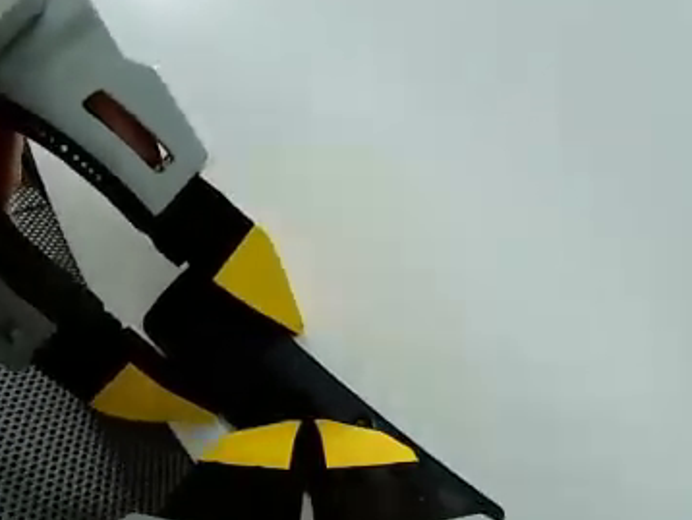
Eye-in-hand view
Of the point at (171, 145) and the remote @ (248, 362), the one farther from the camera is the remote @ (248, 362).
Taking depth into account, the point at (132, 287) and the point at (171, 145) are 7.5 centimetres apart.
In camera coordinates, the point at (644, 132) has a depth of 17.8 centimetres.
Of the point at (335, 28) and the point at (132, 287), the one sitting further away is the point at (335, 28).
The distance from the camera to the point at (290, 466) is 8.8 centimetres.
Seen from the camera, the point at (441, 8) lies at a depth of 19.7 centimetres.
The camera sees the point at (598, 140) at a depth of 17.3 centimetres.
